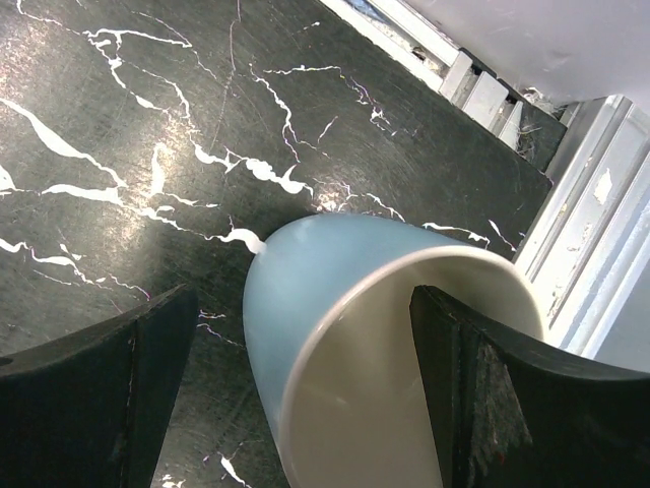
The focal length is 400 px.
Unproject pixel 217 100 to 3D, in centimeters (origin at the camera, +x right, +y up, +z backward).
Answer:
(-4.9, 6.7, -18.0)

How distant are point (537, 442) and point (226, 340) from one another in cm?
15.4

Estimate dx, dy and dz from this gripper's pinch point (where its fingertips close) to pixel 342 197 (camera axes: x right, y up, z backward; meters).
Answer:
(0.017, 0.042, -0.051)

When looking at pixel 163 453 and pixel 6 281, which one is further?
pixel 163 453

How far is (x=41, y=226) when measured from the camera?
6.63 inches

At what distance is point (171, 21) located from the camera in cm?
17.1

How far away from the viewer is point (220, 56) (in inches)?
7.00

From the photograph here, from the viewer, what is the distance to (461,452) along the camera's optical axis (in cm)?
9.9

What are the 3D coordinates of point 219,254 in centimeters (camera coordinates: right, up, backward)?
(-5.0, -0.3, -18.9)

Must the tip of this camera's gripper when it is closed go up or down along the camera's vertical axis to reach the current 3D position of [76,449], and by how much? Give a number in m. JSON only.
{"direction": "down", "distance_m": 0.021}

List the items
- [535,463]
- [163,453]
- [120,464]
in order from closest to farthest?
1. [535,463]
2. [120,464]
3. [163,453]

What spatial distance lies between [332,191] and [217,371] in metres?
0.105

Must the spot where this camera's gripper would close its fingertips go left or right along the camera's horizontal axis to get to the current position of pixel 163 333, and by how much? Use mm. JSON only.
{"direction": "left", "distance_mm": 38}

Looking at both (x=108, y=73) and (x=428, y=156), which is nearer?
(x=108, y=73)

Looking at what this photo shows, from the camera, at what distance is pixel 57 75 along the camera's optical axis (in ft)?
0.534

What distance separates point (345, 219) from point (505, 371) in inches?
4.28

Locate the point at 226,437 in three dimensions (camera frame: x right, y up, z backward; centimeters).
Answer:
(-5.0, -9.6, -20.2)

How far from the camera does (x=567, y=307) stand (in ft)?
0.817

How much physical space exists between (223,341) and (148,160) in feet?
0.299

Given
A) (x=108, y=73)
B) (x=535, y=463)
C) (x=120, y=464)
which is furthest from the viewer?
(x=108, y=73)

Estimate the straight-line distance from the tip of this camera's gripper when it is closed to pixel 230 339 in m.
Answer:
0.066

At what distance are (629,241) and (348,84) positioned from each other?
0.206 metres

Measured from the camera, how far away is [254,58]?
0.595 ft

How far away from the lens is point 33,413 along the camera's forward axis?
0.204 ft

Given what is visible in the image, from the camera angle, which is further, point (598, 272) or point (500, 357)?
point (598, 272)

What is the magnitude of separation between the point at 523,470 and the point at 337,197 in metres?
0.146

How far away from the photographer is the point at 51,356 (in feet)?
0.255
